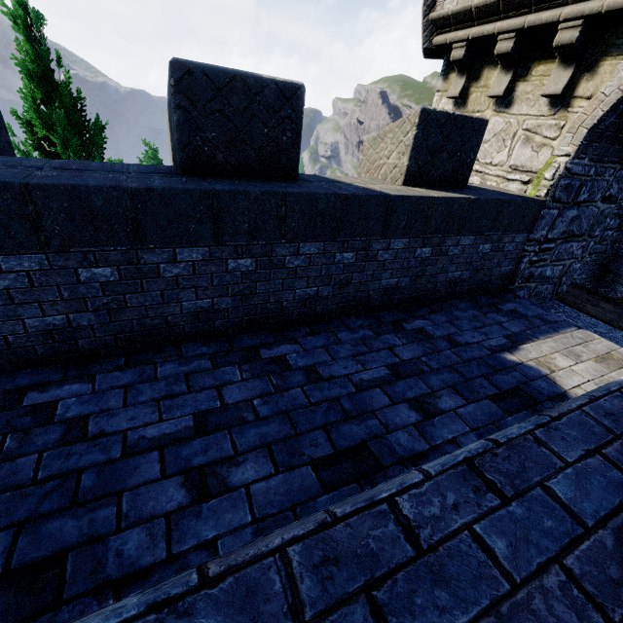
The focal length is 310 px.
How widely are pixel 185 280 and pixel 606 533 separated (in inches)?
134

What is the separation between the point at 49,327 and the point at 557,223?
7.47 metres

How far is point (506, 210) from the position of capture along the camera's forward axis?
4812 mm

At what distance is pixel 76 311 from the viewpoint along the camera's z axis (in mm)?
2938

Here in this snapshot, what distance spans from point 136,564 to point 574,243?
8040 mm

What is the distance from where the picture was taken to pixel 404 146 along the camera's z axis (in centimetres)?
439

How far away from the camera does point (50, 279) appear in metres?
2.72

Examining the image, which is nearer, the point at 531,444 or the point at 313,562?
the point at 313,562

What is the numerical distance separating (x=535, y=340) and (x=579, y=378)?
0.82 meters

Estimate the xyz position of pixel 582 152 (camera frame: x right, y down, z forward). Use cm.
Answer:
(419, -246, 481)

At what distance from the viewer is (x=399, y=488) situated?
1301 millimetres

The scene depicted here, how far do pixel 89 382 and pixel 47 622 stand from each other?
5.95ft

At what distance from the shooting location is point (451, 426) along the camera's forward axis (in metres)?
2.95

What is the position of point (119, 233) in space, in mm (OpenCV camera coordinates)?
(-1704, -695, 2762)

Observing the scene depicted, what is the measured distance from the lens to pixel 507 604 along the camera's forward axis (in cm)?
101

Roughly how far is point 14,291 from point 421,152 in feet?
16.1

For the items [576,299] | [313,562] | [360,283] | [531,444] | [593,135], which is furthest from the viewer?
[576,299]

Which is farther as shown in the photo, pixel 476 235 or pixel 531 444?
pixel 476 235

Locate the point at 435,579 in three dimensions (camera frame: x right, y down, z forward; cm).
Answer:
(42, 90, 104)

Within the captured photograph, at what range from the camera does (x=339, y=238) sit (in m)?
3.78

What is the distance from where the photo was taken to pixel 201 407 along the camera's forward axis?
282 centimetres

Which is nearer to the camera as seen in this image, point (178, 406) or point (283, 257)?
point (178, 406)

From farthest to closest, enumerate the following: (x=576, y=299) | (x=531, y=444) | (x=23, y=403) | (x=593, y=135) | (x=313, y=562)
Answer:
(x=576, y=299) > (x=593, y=135) > (x=23, y=403) > (x=531, y=444) > (x=313, y=562)
